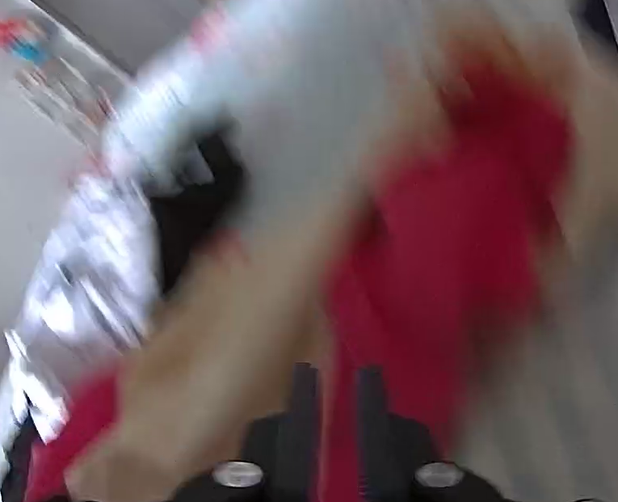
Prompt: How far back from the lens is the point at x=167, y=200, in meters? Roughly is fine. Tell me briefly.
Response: Looking through the camera, the point at x=167, y=200 is about 0.62 meters away.

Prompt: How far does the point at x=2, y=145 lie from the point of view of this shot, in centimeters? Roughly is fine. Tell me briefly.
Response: Looking through the camera, the point at x=2, y=145 is about 239 centimeters away.

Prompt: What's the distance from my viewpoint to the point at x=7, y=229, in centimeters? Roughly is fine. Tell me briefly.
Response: Looking through the camera, the point at x=7, y=229 is about 229 centimeters away.

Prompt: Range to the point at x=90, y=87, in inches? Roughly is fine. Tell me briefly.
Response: From the lens, the point at x=90, y=87 is about 112 inches away.

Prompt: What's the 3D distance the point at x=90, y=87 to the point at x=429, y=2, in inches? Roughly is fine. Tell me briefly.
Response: The point at x=429, y=2 lies at a distance from the point at x=90, y=87 of about 110 inches.

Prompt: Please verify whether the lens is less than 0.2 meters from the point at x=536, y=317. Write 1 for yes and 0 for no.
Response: 0

